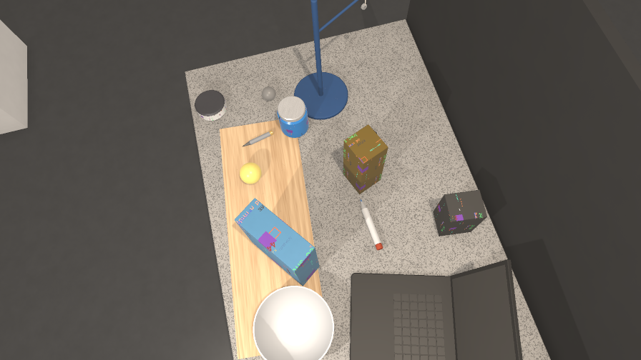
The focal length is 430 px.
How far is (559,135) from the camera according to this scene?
745mm

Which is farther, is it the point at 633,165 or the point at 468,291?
the point at 468,291

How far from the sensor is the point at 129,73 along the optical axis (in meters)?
2.164

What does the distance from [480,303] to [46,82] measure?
2.249 meters

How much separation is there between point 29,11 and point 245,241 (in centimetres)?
214.9

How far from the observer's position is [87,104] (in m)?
2.105

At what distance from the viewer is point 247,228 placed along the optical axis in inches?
34.89

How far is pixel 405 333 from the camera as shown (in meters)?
0.984

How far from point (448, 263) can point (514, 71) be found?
0.470 meters

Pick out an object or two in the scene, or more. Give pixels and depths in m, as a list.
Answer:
- box (363, 158): 0.947 m
- bowl (293, 325): 1.007 m
- ball (268, 93): 1.209 m

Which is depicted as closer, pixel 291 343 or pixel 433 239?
pixel 291 343

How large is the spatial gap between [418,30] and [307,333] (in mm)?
898

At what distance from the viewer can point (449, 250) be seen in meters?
1.063

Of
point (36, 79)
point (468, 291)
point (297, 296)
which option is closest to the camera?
point (468, 291)

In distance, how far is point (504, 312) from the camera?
2.687 ft

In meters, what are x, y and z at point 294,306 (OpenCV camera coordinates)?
(-0.061, 0.297, 1.020)

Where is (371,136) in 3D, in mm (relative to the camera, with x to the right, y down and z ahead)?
(114, -98, 967)

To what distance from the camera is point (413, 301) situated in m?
1.010
